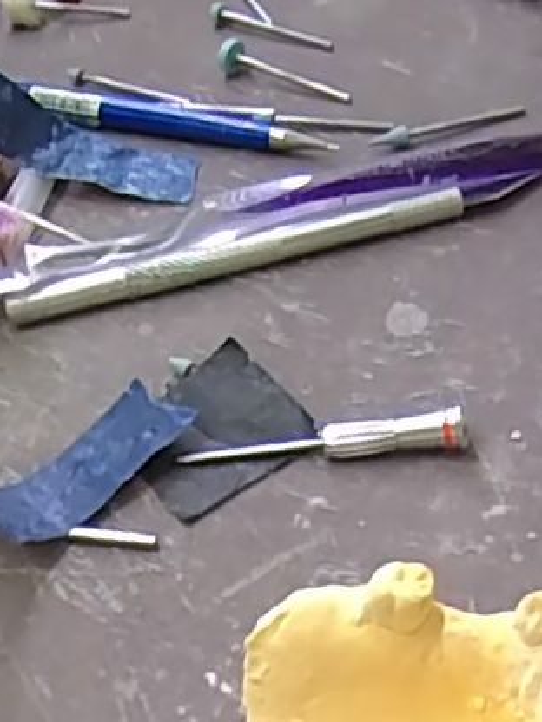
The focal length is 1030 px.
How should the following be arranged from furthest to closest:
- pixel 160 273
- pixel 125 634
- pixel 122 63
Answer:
pixel 122 63
pixel 160 273
pixel 125 634

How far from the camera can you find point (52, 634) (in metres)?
0.198

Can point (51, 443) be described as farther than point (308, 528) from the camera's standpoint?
Yes

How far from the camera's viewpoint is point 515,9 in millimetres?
333

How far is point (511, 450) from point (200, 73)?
17.7 centimetres

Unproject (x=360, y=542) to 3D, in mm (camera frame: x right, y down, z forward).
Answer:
(18, 35, 201)

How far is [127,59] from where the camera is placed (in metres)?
0.343

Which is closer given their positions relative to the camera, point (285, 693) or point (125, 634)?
point (285, 693)

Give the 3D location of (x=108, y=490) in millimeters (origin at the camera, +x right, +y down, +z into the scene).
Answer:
(-32, 26, 215)

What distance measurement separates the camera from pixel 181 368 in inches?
9.31

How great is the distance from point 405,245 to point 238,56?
0.336 ft

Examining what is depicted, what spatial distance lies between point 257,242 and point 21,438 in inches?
2.85

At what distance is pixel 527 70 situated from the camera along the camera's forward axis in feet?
1.004

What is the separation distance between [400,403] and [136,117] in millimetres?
137

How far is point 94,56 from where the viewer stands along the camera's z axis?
1.135 ft

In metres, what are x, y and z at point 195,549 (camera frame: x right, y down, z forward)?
(-0.014, 0.036, 0.205)

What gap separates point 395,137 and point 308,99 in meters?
0.037

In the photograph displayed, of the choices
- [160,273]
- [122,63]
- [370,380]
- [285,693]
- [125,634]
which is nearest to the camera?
[285,693]

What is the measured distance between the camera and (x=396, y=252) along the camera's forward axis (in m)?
0.259

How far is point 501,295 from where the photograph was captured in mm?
243

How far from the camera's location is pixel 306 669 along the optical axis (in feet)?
0.551

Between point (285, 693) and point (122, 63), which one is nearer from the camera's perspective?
point (285, 693)

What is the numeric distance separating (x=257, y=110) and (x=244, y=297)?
0.256 feet
